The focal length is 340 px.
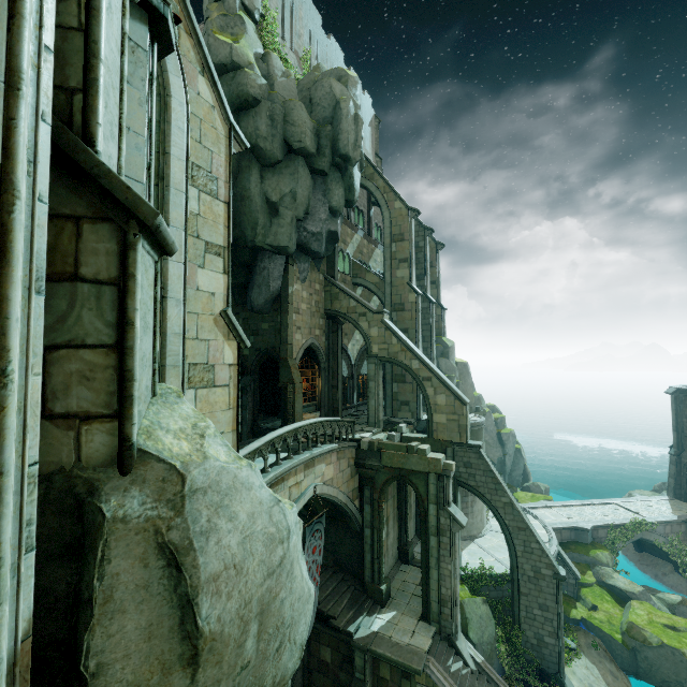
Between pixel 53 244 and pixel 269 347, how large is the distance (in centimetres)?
1923

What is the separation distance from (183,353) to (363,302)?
50.0ft

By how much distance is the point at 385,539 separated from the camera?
63.5 ft

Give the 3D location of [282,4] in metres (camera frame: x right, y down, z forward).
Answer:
(-4.12, -23.03, 23.36)

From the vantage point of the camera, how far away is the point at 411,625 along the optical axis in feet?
52.6

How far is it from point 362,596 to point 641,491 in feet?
115

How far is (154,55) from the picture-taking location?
3.90 metres

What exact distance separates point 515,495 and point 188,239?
34.9m

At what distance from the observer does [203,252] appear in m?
9.38

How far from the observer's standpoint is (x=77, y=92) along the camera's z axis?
247 centimetres

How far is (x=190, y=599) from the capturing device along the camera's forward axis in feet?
7.36

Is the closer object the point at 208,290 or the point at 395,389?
the point at 208,290

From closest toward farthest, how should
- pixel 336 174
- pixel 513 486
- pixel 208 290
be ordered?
pixel 208 290 < pixel 336 174 < pixel 513 486

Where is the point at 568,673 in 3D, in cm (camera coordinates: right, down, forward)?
(1161, 1704, 1773)

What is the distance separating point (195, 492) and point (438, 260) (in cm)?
3393

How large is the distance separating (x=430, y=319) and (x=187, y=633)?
28.4m

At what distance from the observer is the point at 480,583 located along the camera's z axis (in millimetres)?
19141

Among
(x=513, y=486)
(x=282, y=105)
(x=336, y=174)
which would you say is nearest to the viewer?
(x=282, y=105)

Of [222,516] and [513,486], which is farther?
[513,486]

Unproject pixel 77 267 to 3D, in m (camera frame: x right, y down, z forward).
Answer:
(-1.87, -0.53, 2.41)

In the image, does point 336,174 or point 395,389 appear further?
point 395,389

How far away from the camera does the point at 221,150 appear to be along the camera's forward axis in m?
10.0

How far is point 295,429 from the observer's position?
1405 centimetres
